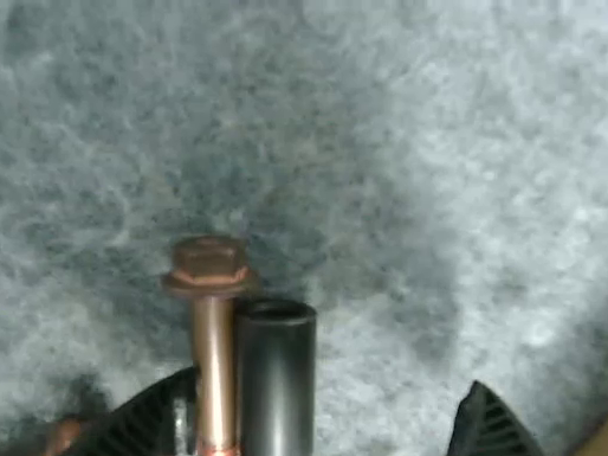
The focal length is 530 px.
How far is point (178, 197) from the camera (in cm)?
11.9
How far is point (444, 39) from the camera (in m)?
0.114
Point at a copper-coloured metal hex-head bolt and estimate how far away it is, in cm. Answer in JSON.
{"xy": [211, 273], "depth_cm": 10.4}
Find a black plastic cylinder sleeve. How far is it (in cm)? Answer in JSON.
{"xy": [276, 336], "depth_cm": 10.8}
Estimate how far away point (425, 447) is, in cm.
13.7
